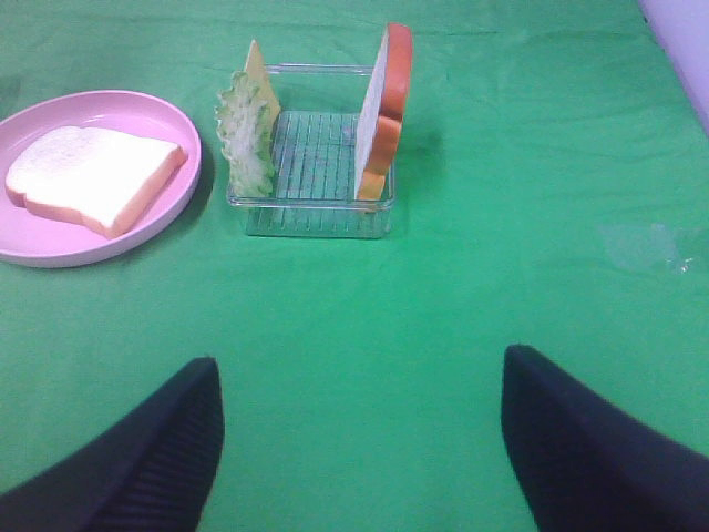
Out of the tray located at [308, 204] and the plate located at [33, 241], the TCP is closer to the tray.
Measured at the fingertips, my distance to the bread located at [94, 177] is 420 mm.
